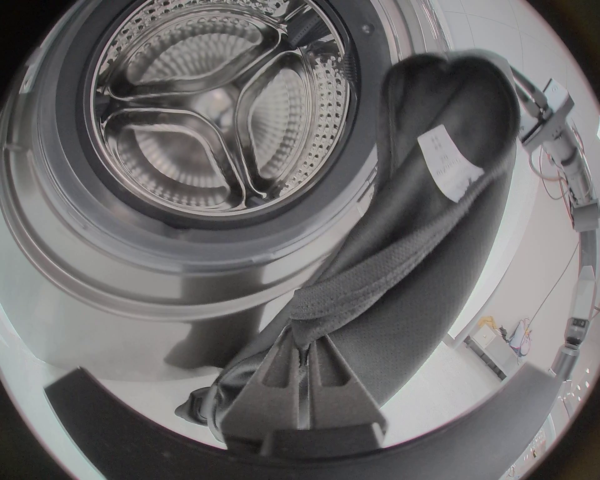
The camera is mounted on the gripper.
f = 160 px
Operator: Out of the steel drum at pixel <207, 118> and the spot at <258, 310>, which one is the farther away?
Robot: The steel drum at pixel <207, 118>.
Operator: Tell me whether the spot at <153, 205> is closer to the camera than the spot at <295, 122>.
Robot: Yes.
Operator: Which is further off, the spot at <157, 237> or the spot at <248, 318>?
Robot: The spot at <248, 318>.
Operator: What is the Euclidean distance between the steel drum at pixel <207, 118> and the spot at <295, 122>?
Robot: Approx. 23.1cm.
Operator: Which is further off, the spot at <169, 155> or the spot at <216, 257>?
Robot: The spot at <169, 155>.
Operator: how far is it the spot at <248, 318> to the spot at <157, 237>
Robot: Approx. 14.4cm.
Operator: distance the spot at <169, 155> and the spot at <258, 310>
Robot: Approx. 35.8cm.
